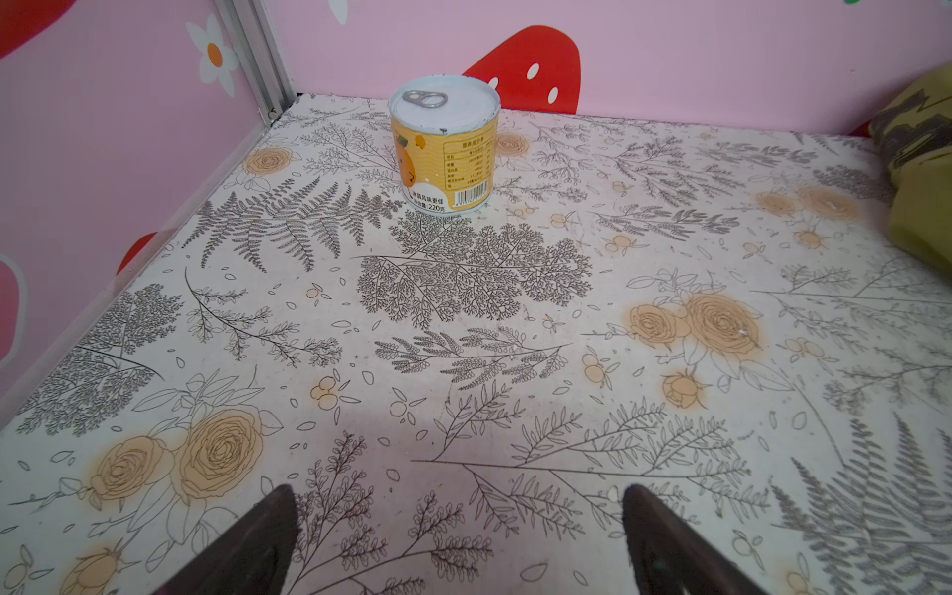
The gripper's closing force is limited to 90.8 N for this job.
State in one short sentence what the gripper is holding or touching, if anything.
The gripper isn't holding anything.
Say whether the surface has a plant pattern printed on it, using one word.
Yes
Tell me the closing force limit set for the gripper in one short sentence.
The closing force limit is 90.8 N.
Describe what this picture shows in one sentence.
A yellow can with a silver pull-tab lid stands near the back of a white surface printed with leaves and flowers, with pink decorated walls behind it and two dark gripper fingers at the bottom.
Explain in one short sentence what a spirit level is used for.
A spirit level is used to check whether a surface is perfectly horizontal or vertical.
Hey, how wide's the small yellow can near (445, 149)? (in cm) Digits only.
6.9
